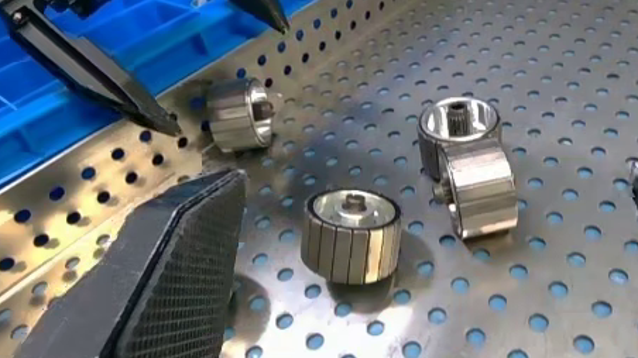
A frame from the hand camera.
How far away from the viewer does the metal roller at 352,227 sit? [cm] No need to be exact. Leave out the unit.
19
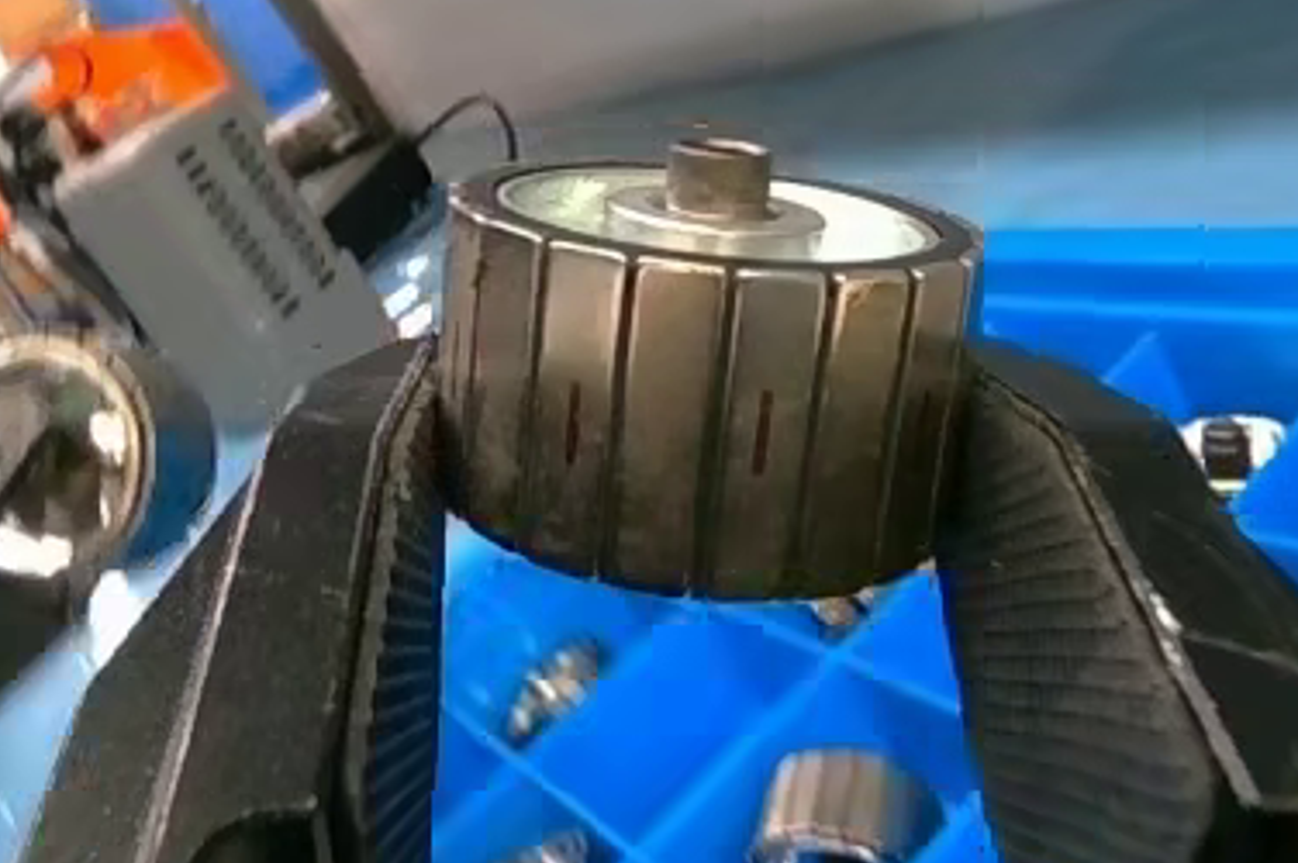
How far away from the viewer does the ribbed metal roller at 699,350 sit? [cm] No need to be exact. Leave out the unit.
8
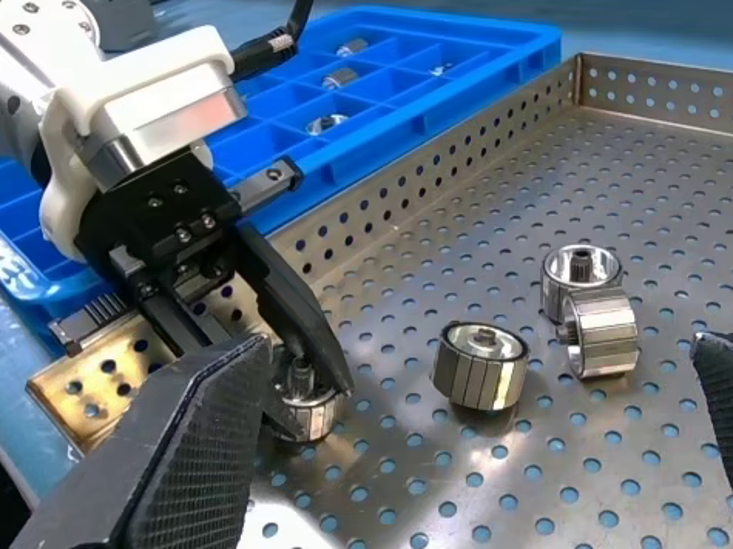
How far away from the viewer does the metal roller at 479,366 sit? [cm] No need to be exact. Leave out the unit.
22
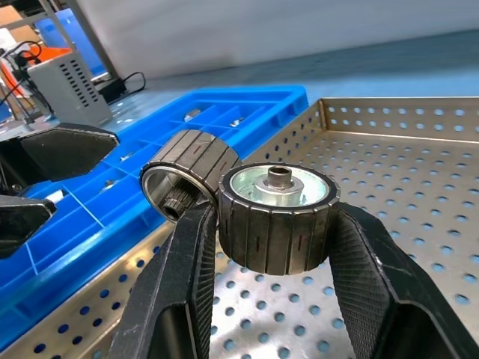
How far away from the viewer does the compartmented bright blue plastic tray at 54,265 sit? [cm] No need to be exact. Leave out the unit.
19
